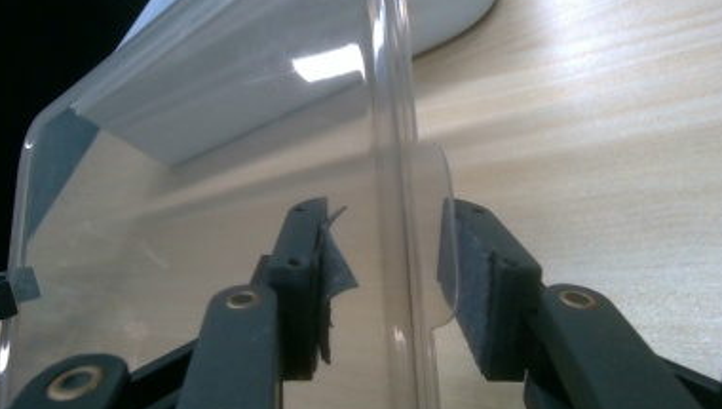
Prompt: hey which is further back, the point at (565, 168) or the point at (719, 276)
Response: the point at (565, 168)

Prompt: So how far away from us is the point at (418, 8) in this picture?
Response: 20.8 centimeters

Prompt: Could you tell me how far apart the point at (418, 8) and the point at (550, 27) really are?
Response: 6.2 centimeters

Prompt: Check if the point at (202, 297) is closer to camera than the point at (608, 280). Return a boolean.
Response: false

